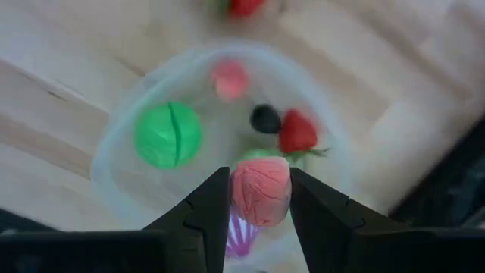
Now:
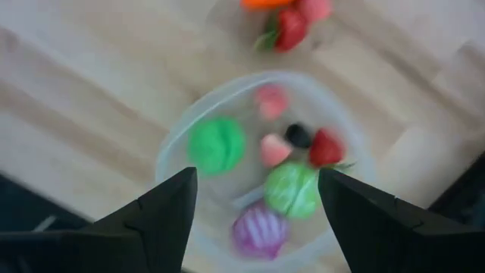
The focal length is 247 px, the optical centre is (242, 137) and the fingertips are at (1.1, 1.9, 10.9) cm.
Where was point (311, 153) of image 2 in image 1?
[280, 139]
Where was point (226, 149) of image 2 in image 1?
[174, 141]
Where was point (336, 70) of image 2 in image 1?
[307, 39]
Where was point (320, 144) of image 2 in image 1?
[289, 128]
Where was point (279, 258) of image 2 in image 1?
[252, 253]
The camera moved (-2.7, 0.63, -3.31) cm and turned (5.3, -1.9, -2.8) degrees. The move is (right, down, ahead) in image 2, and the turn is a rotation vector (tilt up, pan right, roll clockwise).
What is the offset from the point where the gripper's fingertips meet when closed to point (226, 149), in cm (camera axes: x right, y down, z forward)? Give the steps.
Match in image 1: (174, 141)
Lens distortion: small
Without the rotation = (174, 141) rotated by (-5.3, 1.9, 2.8) degrees = (182, 161)
Disparity in x = 182 - 226 = -44 px
Pixels from centre = 182 - 242 = -60 px
Depth = (focal length * move right - pixels from centre * move ahead) / disparity = (247 * (-2.7) - (-60) * (-3.31)) / (-44) = (-666.9 - 198.6) / (-44) = -865.5 / (-44) = 19.7 cm
Right of the camera = (x - centre x) * depth / focal length = (226 - 242) * 19.7 / 247 = -1.3 cm
Down from the camera = (y - centre y) * depth / focal length = (149 - 137) * 19.7 / 247 = 1.0 cm
Offset = (right, down, depth) - fingertips = (-1.3, 1.0, 19.7) - (1.1, 1.9, 10.9) = (-2.4, -0.9, 8.8) cm
If I closed now, would that point be between the fingertips? no
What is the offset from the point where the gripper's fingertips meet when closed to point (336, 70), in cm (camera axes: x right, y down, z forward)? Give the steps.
Match in image 1: (307, 39)
Lens distortion: small
Without the rotation = (307, 39) rotated by (-5.3, 1.9, 2.8) degrees = (318, 67)
Disparity in x = 318 - 336 = -18 px
Pixels from centre = 318 - 242 = 76 px
Depth = (focal length * move right - pixels from centre * move ahead) / disparity = (247 * (-2.7) - 76 * (-3.31)) / (-18) = (-666.9 - (-251.56)) / (-18) = -415.34 / (-18) = 23.1 cm
Right of the camera = (x - centre x) * depth / focal length = (336 - 242) * 23.1 / 247 = 8.8 cm
Down from the camera = (y - centre y) * depth / focal length = (70 - 137) * 23.1 / 247 = -6.3 cm
Offset = (right, down, depth) - fingertips = (8.8, -6.3, 23.1) - (1.1, 1.9, 10.9) = (7.7, -8.2, 12.2) cm
If I closed now, would that point be between the fingertips? no
